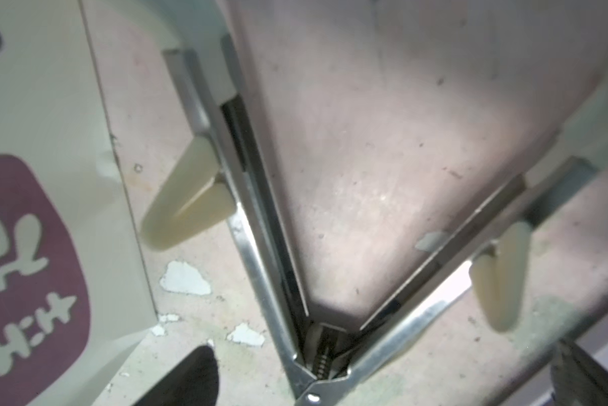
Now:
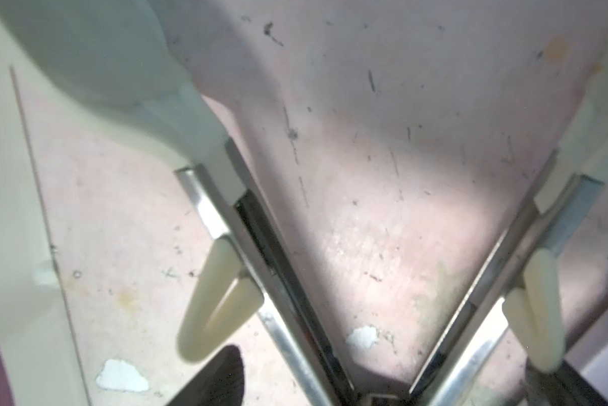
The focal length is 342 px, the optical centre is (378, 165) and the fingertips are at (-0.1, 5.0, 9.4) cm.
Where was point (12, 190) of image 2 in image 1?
[70, 62]
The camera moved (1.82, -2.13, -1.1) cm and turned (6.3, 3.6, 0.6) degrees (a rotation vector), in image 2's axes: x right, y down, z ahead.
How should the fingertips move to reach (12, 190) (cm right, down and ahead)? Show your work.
Match in image 1: (70, 62)
Lens distortion: small, but non-square pixels can throw off triangulation
Depth by eye: about 9.9 cm
Right of the camera = (x - centre x) * depth / focal length = (12 - 378) * 9.9 / 342 = -10.6 cm
Down from the camera = (y - centre y) * depth / focal length = (190 - 165) * 9.9 / 342 = 0.7 cm
Offset = (right, down, depth) - fingertips = (-10.6, 0.7, 9.9) - (-0.1, 5.0, 9.4) = (-10.5, -4.3, 0.5) cm
Between the fingers? no
